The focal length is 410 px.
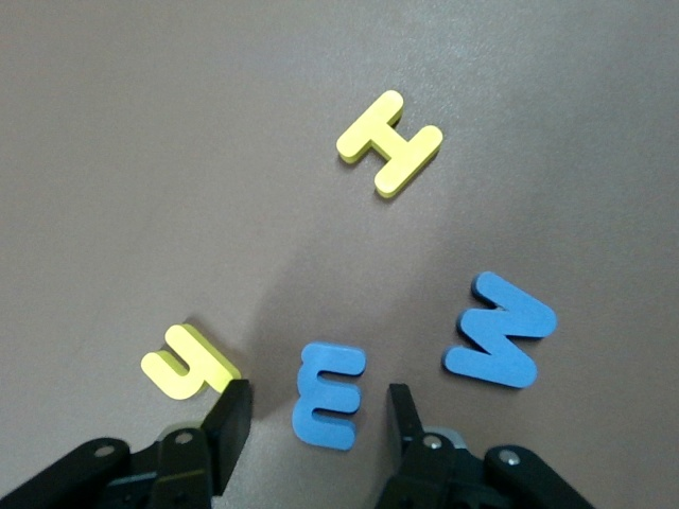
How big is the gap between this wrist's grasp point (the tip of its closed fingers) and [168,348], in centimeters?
6.6

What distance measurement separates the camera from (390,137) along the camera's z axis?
15.4cm

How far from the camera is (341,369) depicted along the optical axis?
15.1cm

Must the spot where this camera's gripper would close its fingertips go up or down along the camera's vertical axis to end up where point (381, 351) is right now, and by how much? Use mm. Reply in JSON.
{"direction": "up", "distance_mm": 27}

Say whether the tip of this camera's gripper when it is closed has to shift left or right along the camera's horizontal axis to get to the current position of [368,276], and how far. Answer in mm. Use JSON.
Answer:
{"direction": "right", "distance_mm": 20}

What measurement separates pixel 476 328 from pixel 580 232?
0.054m

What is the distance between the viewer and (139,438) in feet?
0.537

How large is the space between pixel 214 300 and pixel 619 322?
154 mm

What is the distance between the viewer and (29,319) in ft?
0.565

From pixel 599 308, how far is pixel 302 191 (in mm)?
121

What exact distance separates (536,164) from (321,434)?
13.0 centimetres

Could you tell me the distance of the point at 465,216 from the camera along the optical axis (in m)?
0.158

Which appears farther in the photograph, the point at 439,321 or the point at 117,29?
the point at 117,29

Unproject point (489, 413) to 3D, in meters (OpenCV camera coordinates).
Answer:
(0.054, 0.057, 0.152)

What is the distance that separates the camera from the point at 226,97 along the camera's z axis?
0.171m

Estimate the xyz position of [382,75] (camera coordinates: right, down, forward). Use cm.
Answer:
(1.6, -7.4, 16.5)

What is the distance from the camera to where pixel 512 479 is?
9.8cm

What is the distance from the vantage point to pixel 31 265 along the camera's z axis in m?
0.174

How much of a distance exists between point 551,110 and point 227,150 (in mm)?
129

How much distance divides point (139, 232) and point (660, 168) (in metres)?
0.205

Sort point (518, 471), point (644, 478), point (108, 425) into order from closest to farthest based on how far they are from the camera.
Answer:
point (518, 471) → point (644, 478) → point (108, 425)

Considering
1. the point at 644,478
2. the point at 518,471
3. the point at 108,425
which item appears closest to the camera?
the point at 518,471

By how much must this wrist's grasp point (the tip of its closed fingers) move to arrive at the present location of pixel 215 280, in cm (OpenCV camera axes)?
(-4.1, -5.4, 0.1)

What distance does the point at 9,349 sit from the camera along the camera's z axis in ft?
0.564

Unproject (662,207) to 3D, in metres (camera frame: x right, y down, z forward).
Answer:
(0.119, -0.019, 0.151)

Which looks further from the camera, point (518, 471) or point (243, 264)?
point (243, 264)
